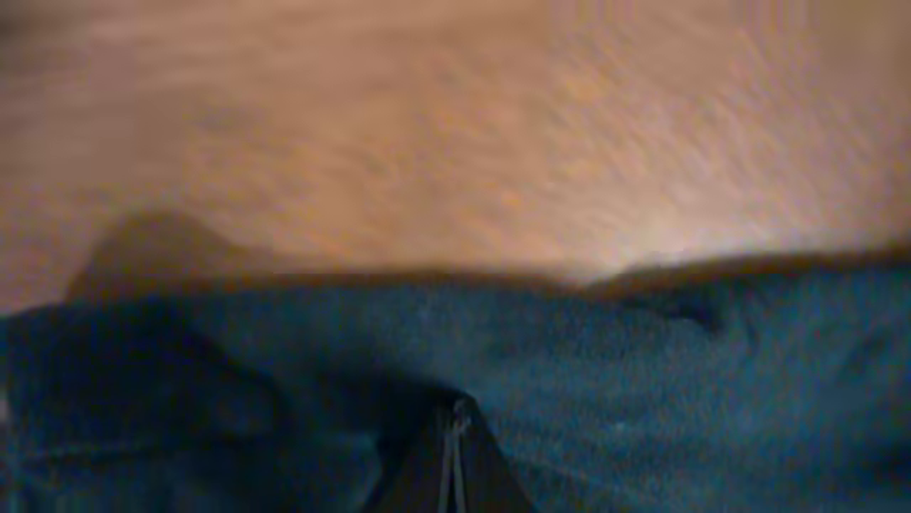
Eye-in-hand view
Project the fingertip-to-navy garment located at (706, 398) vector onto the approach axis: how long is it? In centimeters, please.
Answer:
1.0 centimetres forward.
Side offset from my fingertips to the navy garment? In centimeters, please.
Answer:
Roughly 5.8 centimetres to the right.
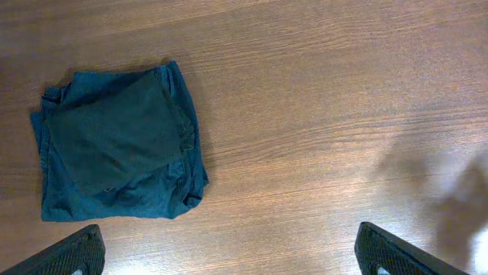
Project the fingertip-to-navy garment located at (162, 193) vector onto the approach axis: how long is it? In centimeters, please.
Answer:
27.6 centimetres forward.
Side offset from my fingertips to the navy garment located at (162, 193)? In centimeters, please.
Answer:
Roughly 11.4 centimetres to the left.
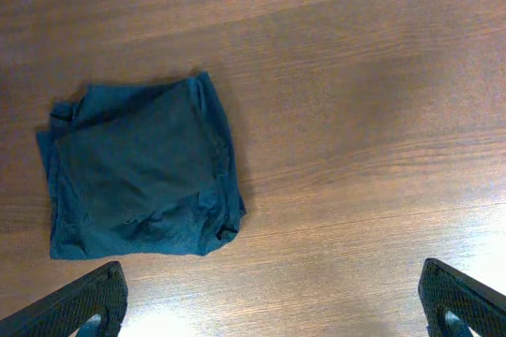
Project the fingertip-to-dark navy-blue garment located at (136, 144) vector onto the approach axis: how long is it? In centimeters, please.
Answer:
30.7 centimetres forward.
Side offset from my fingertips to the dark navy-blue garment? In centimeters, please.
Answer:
Roughly 18.6 centimetres to the left.
